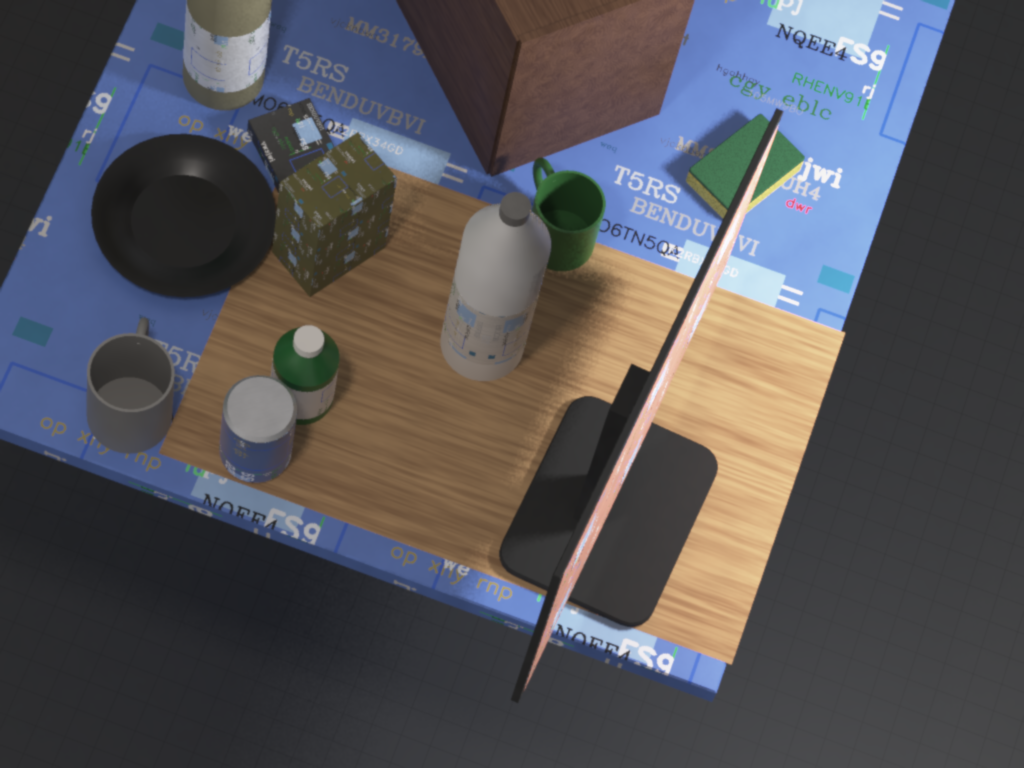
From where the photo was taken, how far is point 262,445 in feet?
11.377

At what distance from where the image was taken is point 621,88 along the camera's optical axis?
12.099 ft

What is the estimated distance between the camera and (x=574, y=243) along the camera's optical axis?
3.641 m

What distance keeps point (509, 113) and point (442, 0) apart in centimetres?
14.8

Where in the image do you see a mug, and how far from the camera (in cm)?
[568,214], 372.4 cm

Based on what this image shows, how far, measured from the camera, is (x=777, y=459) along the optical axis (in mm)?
3635

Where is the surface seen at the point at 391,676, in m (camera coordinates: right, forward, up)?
(-0.149, 4.298, -0.361)

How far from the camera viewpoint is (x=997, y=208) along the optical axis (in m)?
4.675

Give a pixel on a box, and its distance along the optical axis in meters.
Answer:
[333,214], 3.518 meters

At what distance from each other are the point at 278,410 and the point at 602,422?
1.176 feet

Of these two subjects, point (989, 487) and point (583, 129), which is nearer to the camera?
point (583, 129)

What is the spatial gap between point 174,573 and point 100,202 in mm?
793

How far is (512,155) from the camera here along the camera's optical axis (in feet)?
12.182

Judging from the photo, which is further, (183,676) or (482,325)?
(183,676)

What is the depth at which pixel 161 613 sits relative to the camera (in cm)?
429.8

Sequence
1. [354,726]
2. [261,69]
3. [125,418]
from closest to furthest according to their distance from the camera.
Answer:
1. [125,418]
2. [261,69]
3. [354,726]

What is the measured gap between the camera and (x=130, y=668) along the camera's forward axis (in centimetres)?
426.3

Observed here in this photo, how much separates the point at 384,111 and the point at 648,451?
1.579 feet

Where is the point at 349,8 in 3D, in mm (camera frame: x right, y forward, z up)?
(-178, 3805, 410)
